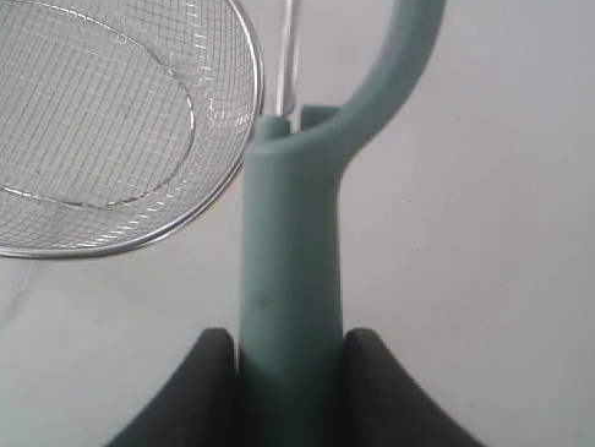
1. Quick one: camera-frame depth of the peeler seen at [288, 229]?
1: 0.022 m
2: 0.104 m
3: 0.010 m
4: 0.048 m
2
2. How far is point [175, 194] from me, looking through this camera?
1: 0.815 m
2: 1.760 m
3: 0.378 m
3
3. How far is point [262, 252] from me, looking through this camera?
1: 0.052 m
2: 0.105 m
2
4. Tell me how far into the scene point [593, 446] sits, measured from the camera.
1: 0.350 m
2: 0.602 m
1
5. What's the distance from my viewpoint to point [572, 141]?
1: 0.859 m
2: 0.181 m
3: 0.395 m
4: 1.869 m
3
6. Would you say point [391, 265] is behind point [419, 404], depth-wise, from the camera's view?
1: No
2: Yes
2
